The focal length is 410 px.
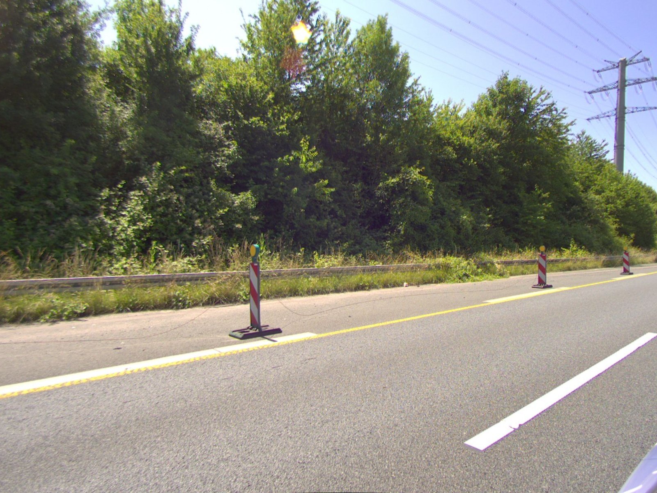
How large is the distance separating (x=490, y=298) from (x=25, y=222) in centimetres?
1287

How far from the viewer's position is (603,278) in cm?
1777

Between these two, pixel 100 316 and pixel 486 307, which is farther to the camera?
pixel 486 307

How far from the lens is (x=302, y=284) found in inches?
497

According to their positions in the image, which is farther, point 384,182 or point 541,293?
point 384,182

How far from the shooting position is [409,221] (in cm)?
2005

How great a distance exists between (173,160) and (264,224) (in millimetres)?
4387

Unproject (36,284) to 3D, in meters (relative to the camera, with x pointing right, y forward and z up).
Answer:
(-6.08, 8.71, -0.76)

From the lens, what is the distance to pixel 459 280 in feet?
54.8

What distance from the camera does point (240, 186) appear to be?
1834cm

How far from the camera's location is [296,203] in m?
16.5

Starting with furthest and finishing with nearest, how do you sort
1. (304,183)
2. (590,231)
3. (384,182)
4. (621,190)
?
(621,190), (590,231), (384,182), (304,183)

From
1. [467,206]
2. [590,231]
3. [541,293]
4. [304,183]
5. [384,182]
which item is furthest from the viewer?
[590,231]

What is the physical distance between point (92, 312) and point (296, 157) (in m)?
11.7

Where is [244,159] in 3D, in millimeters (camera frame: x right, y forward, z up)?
(-3519, 17260, 3543)

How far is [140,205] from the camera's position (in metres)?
13.0

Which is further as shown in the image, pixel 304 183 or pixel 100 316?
pixel 304 183

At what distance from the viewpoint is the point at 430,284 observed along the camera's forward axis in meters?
15.3

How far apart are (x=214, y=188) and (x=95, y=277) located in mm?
5086

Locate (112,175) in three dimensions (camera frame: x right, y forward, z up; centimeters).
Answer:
(-786, 1512, 249)

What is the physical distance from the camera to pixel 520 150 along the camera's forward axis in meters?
38.7

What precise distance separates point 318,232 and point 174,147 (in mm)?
6617

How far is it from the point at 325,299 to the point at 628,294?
363 inches
